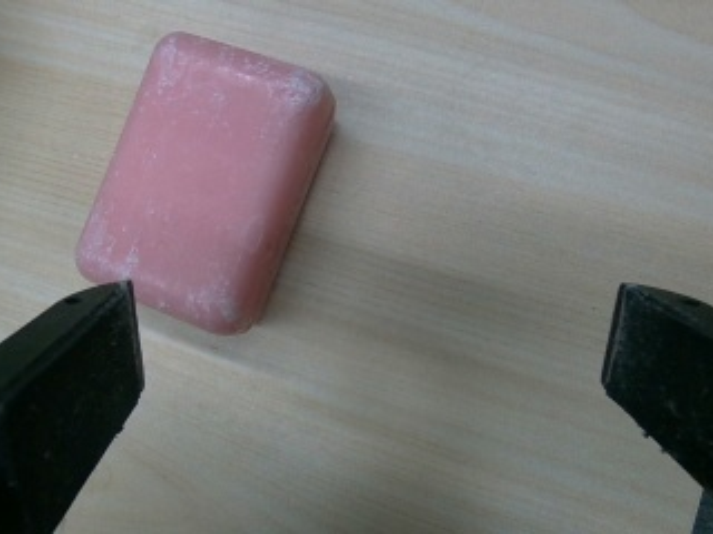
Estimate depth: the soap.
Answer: 5.1 inches
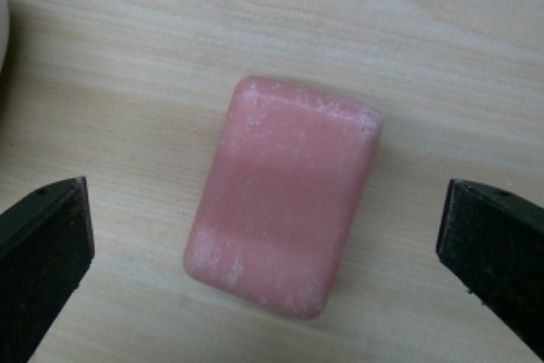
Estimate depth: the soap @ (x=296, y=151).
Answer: 4.6 inches
